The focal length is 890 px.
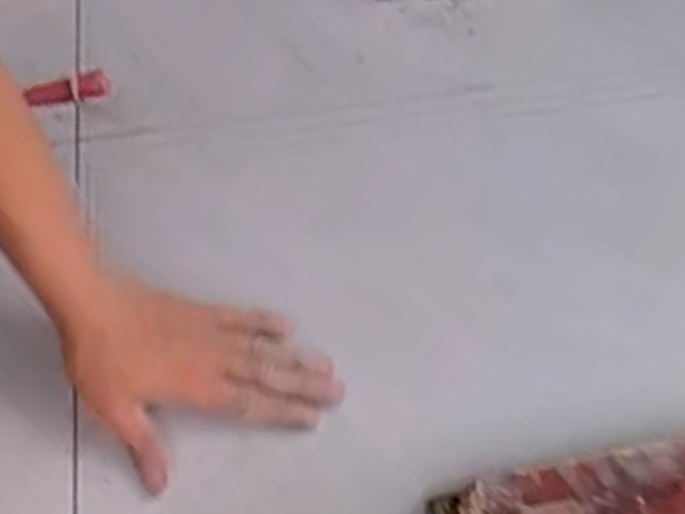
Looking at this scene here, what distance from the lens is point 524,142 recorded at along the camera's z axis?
714 millimetres

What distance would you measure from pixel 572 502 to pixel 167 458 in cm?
24.0

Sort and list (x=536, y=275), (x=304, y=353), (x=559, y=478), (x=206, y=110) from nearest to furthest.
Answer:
(x=559, y=478)
(x=304, y=353)
(x=536, y=275)
(x=206, y=110)

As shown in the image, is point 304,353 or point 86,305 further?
point 304,353

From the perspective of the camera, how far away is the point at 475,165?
0.720m

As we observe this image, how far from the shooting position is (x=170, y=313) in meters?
0.567

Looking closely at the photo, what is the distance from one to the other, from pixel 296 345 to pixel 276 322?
0.023 meters

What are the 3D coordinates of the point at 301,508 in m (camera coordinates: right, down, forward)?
(-0.025, 0.153, 0.546)

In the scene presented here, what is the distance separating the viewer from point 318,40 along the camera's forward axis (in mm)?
800

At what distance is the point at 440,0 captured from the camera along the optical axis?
80.8cm

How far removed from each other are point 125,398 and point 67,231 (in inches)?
4.21

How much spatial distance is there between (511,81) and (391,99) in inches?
5.10

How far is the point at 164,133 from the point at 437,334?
0.279 meters

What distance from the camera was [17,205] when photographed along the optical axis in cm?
50.2

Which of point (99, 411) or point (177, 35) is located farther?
point (177, 35)

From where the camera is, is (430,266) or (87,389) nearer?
(87,389)

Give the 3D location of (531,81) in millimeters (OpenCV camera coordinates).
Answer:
(171, -159, 801)

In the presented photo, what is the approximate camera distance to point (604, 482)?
0.504 meters

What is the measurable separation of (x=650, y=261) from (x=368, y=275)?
2.624 feet

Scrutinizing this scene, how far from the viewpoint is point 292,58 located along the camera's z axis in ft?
2.613

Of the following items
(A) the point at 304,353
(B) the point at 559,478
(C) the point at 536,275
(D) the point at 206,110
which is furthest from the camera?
(D) the point at 206,110

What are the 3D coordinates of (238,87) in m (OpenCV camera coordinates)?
(-0.090, -0.148, 0.775)

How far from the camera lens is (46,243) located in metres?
0.510
